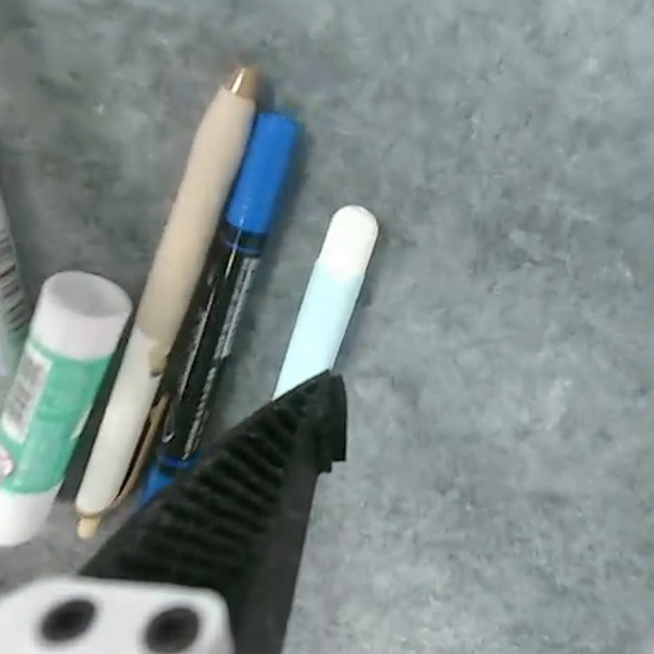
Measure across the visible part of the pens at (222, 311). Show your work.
True size: about 1.2 cm
Edge pixels: (192, 301), (240, 317)
Apparent size = sqrt((240 - 192)^2 + (317 - 301)^2) = 51 px
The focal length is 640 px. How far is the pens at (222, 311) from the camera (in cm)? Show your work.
Distance = focal length * true size / apparent size = 640 * 1.2 / 51 = 15.1 cm
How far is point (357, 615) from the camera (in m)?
0.204
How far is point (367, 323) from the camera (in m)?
0.159
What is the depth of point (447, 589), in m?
0.198
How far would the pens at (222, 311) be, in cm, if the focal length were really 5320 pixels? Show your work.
Distance = focal length * true size / apparent size = 5320 * 1.2 / 51 = 125.2 cm
